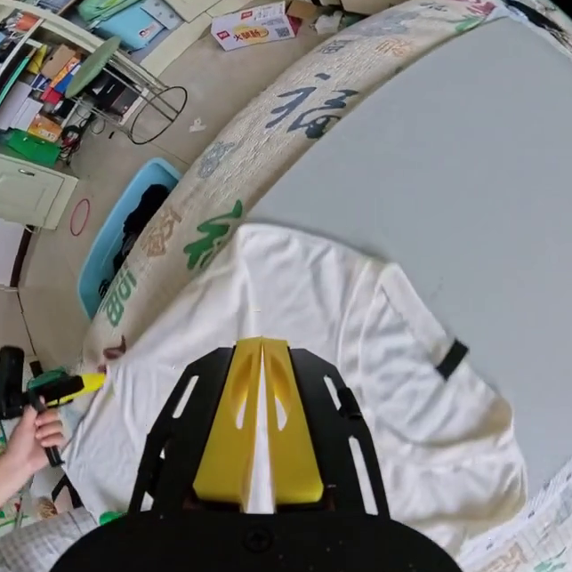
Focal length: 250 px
(1) How far does the camera sit from the point at x=431, y=186? Answer in a sentence.
Solution: The point at x=431, y=186 sits 22.7 cm from the camera.
(2) Which is nearer to us in this shot, the point at x=213, y=483 or the point at x=376, y=405? Answer in a sentence.
Solution: Between the point at x=213, y=483 and the point at x=376, y=405, the one that comes first in depth is the point at x=213, y=483.
(3) From this vantage point, how far off is the point at x=383, y=453? Answer in a sentence.
Solution: From the lens, the point at x=383, y=453 is about 19.4 cm away.
(4) Is the point at x=323, y=459 located more distant from the camera compared to the point at x=428, y=503? True or false?
Solution: False
(5) Find the distance between the point at x=205, y=389 and the camera. Answer in a sentence.
Solution: The estimated depth of the point at x=205, y=389 from the camera is 7.9 cm.
